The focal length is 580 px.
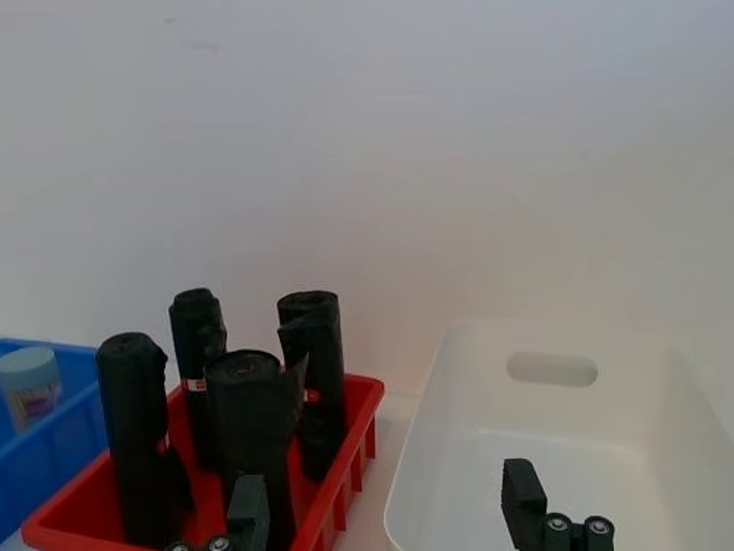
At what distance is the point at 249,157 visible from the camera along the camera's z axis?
1.896ft

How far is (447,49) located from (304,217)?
207mm

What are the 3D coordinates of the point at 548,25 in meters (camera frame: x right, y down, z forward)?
(0.146, -0.200, 0.468)

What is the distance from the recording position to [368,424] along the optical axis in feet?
1.504

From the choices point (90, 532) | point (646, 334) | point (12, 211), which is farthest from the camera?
point (12, 211)

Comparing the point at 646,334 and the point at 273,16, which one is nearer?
the point at 646,334

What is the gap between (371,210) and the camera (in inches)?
22.09

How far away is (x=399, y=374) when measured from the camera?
614 millimetres

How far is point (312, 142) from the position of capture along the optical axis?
1.823ft

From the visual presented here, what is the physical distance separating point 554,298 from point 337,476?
0.893 feet

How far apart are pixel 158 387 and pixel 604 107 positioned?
0.404 meters

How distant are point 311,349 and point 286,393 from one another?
0.094 meters

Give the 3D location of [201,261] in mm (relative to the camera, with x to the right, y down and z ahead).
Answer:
(-181, -15, 635)

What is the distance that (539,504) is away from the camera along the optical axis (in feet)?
0.493

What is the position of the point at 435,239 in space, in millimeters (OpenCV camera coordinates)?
(66, -34, 552)

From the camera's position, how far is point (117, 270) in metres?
0.670

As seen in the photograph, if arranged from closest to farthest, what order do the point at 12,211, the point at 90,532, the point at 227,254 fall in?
the point at 90,532
the point at 227,254
the point at 12,211

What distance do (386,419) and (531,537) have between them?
0.435m

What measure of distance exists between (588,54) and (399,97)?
0.158 m

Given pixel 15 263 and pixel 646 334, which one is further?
pixel 15 263

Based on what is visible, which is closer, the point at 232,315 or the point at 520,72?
the point at 520,72

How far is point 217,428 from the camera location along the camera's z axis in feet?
1.104

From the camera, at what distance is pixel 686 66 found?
1.477 ft
